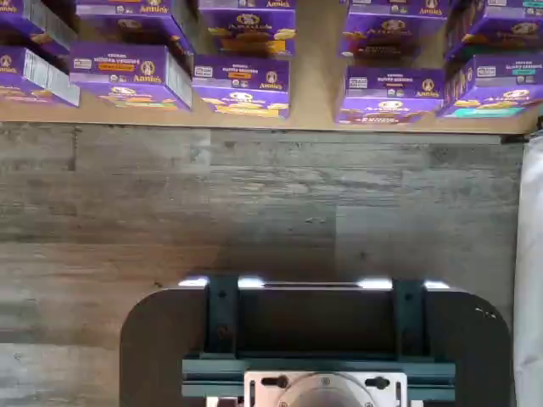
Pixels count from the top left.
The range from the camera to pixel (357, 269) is 993 millimetres.
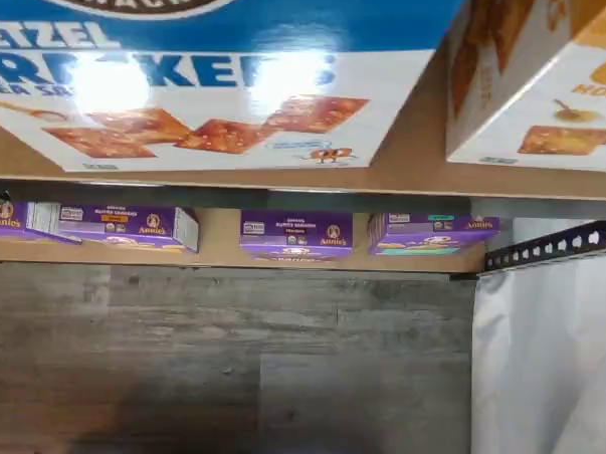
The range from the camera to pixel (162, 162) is 261 millimetres.
